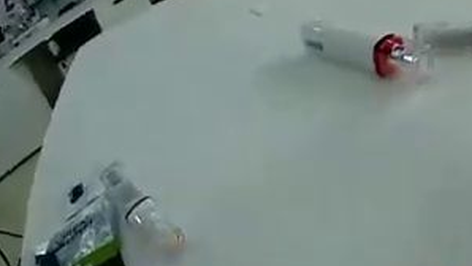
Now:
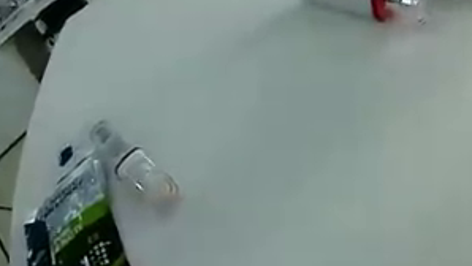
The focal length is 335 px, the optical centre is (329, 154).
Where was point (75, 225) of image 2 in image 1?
[85, 263]
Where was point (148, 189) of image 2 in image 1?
[156, 237]
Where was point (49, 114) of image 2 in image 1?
[61, 147]
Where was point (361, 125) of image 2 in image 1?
[360, 186]
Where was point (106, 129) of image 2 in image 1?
[118, 173]
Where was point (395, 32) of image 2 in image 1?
[397, 87]
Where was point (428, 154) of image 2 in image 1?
[421, 216]
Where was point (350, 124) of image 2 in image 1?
[349, 184]
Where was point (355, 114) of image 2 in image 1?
[354, 174]
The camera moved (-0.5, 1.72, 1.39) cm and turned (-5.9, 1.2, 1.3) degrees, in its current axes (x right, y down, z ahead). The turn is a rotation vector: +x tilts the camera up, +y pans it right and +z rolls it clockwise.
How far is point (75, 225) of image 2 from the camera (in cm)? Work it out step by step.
Same point in image 1: (85, 263)
Lens distortion: too large to triangulate
Estimated depth ≈ 21.0 cm
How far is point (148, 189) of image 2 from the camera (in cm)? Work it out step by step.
Same point in image 1: (156, 237)
Lens distortion: too large to triangulate
Estimated depth ≈ 20.4 cm
